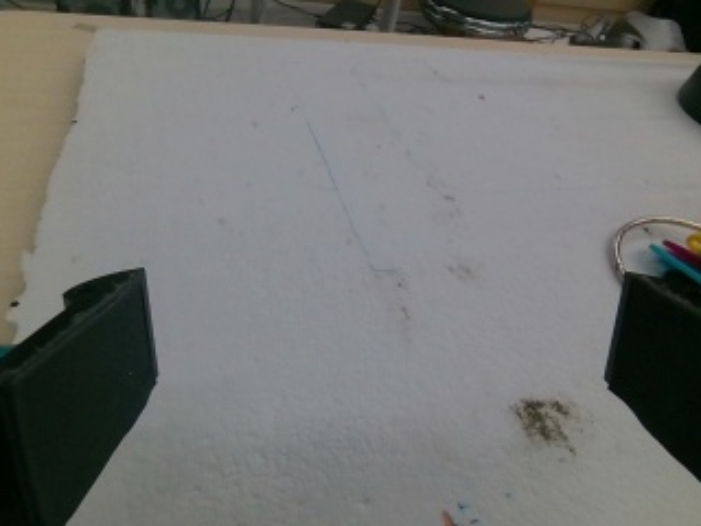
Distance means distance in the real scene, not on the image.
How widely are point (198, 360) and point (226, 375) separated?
12mm

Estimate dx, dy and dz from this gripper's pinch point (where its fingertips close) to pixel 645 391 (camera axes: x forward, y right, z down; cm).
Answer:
(-2.7, 4.8, 1.6)

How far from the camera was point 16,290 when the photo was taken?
180 millimetres

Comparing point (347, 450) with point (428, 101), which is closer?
point (347, 450)

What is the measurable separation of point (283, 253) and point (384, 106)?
0.163 meters

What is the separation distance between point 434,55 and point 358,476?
362mm

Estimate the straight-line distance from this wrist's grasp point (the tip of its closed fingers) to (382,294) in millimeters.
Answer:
90

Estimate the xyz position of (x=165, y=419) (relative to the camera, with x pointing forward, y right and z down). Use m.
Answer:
(0.149, -0.059, 0.050)

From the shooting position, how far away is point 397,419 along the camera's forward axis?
163 millimetres

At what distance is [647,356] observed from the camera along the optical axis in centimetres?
8.7

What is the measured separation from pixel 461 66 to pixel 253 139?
21.9 cm

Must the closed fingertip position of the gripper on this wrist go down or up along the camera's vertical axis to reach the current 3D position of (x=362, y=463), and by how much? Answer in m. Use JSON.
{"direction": "down", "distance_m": 0.056}

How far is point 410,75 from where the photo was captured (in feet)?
1.210

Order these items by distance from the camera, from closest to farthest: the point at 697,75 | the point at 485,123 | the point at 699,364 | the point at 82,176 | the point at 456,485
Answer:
the point at 699,364 → the point at 456,485 → the point at 82,176 → the point at 485,123 → the point at 697,75

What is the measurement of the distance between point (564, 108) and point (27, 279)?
0.374 metres

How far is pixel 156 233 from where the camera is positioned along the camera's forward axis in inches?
8.06

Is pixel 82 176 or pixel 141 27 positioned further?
pixel 141 27

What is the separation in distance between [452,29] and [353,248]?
3.939ft

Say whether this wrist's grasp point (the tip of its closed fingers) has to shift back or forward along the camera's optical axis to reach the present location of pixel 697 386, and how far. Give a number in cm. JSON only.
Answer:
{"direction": "back", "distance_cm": 3.7}

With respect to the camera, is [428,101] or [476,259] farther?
[428,101]

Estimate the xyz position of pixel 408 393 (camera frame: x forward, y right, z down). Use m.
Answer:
(0.171, 0.021, 0.047)

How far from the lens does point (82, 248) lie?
0.629ft

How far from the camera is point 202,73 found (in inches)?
12.42

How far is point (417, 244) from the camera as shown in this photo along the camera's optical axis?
0.230 metres

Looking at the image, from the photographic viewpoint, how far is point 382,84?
13.76 inches

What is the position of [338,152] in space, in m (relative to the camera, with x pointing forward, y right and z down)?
(0.275, -0.007, -0.064)

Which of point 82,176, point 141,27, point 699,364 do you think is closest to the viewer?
point 699,364
